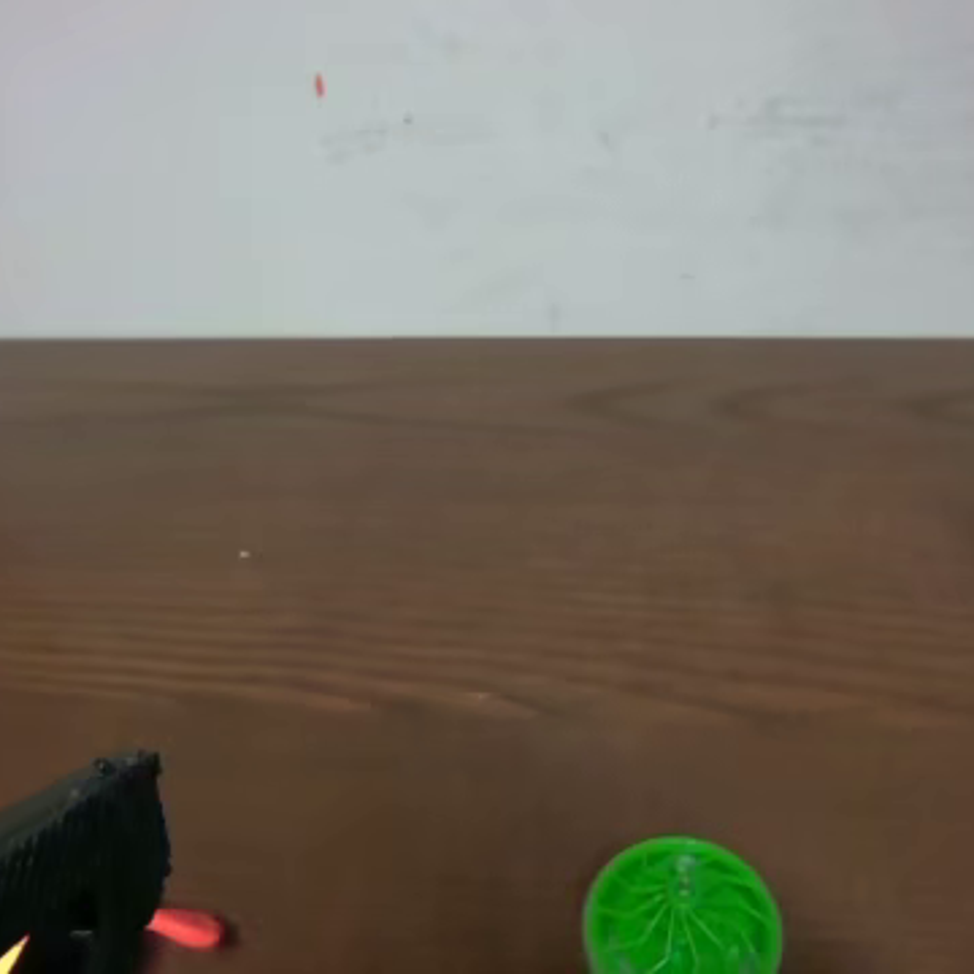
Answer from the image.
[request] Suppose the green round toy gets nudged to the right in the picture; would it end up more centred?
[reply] no
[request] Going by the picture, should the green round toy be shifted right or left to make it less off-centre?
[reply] left
